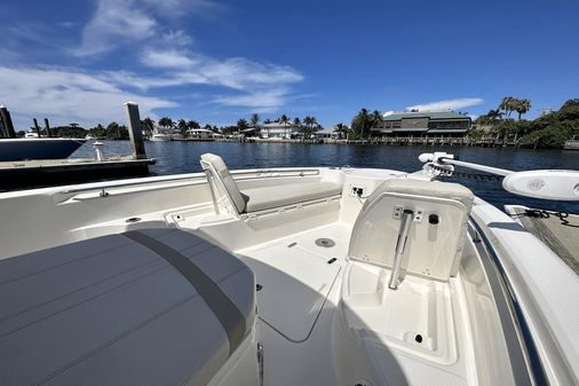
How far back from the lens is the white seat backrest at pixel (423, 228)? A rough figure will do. 4 feet, roughly.
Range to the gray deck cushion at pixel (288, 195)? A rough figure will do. About 6 feet from the camera.
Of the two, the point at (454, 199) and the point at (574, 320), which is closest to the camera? I'd say the point at (574, 320).
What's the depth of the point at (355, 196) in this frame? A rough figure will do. The point at (355, 196) sits about 7 feet away.
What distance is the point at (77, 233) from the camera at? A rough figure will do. It's 5 feet away.
